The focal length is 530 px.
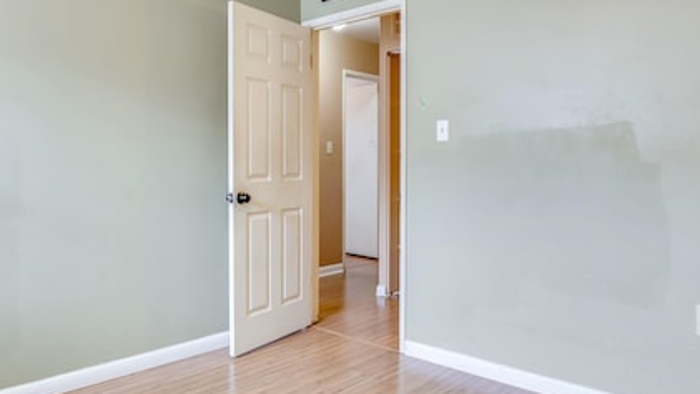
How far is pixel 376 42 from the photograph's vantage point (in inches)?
224

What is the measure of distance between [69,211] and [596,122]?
255 cm

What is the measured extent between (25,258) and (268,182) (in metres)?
1.37

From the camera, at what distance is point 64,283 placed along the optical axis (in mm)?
2546

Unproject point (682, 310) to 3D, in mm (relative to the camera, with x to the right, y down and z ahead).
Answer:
(1378, 466, 2335)

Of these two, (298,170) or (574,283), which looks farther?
(298,170)

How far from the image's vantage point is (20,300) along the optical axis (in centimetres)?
240

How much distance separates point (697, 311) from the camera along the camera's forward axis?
2.30 m

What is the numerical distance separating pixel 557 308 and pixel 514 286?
0.74ft

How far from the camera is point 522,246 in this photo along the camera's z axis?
274cm

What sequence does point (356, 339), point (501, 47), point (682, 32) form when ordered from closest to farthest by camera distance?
1. point (682, 32)
2. point (501, 47)
3. point (356, 339)

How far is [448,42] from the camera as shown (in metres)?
2.95

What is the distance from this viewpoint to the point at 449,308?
3034 millimetres

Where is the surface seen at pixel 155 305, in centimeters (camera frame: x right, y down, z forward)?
(-109, 60, 293)

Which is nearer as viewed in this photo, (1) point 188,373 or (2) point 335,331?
(1) point 188,373

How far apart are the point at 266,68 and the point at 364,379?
6.13 ft

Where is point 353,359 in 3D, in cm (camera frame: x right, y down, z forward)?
(1, 93, 310)

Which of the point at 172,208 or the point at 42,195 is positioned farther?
the point at 172,208

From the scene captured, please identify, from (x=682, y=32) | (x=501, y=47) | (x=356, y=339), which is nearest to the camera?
(x=682, y=32)

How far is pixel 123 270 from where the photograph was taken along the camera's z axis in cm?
277

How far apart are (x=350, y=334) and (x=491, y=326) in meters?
1.01

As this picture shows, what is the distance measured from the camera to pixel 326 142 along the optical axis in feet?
17.3

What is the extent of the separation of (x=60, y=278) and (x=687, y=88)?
9.66ft
